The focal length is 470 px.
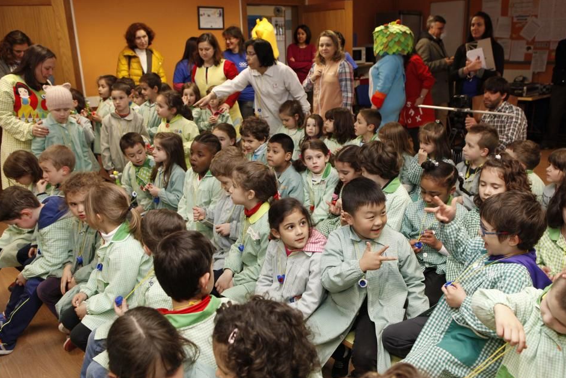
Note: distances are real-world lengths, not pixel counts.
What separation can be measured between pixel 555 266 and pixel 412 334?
70cm

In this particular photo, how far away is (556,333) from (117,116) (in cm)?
390

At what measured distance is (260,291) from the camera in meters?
2.20

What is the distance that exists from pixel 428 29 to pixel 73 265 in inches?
190

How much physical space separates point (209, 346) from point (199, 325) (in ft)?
0.24

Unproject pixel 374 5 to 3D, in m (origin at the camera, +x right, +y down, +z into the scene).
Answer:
(1.68, -3.37, 8.68)

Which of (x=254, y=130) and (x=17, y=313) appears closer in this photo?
(x=17, y=313)

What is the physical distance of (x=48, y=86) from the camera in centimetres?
373

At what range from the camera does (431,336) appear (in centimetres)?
171

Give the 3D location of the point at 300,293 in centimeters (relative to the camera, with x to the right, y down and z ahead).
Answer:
(8, 46, 209)

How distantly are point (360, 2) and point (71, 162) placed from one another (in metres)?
6.83

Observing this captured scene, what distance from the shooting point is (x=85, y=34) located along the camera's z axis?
19.8 ft

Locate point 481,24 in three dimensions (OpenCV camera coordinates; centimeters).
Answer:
(204, -168, 484)

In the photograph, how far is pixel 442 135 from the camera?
10.4ft

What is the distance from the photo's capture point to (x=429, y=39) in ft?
18.1

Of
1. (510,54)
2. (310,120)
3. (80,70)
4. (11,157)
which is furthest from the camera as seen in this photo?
(510,54)

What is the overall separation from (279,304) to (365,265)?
1.74 ft

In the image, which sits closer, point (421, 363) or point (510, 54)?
point (421, 363)

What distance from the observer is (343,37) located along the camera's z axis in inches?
268

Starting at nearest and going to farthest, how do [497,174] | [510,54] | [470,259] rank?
[470,259] < [497,174] < [510,54]

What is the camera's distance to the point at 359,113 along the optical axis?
375cm

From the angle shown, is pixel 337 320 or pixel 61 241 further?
pixel 61 241

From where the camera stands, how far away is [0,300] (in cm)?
319
